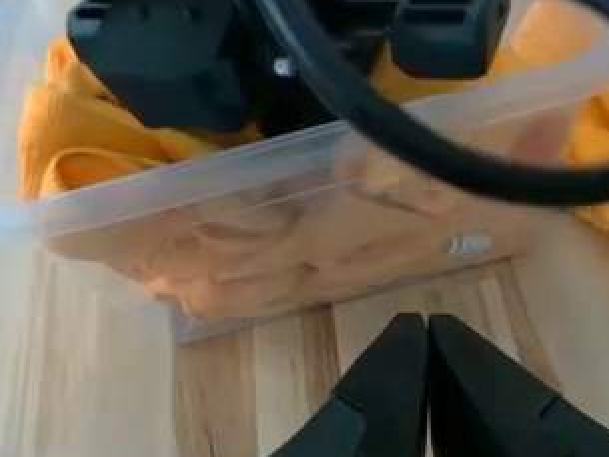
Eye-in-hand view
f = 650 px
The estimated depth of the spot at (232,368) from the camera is 0.339 m.
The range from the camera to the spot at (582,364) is 0.301 m.
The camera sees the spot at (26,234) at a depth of 0.223 m.
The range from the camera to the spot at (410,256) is 0.322 m.
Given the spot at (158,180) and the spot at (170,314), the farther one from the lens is the spot at (170,314).
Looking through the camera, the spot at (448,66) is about 0.214 m away.
